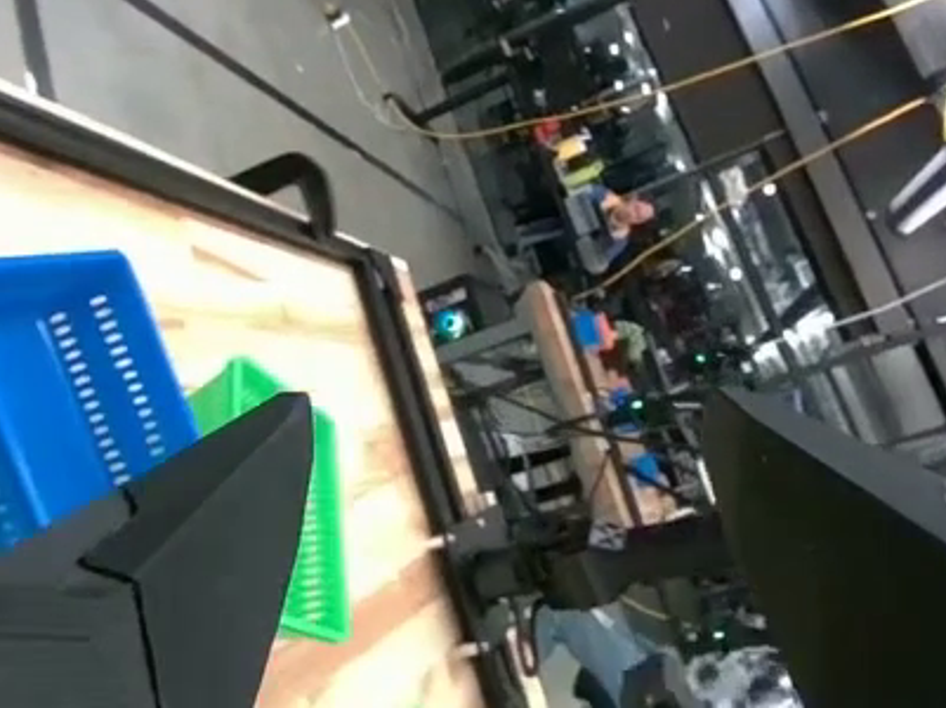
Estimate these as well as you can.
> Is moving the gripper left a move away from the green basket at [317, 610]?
No
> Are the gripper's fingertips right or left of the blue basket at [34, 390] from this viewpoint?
Right
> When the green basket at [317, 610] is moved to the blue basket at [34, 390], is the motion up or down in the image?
Up
